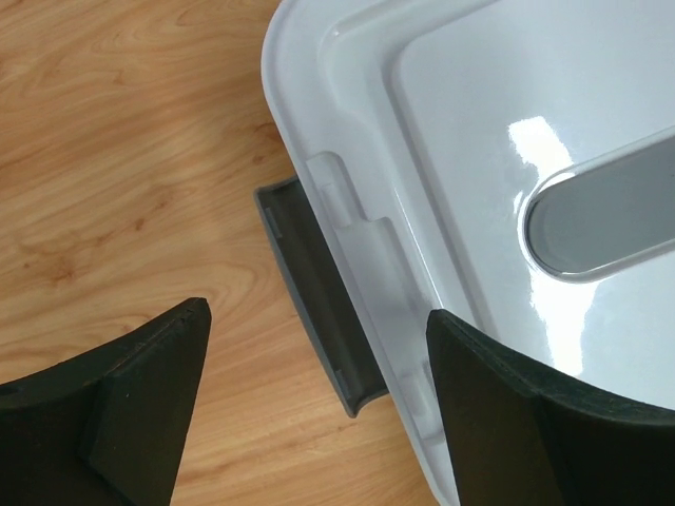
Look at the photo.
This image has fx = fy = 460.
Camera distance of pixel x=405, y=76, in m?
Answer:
0.156 meters
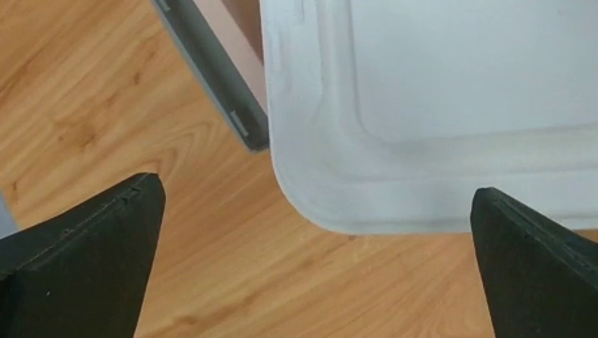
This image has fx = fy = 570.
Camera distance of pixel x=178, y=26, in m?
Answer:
0.266 meters
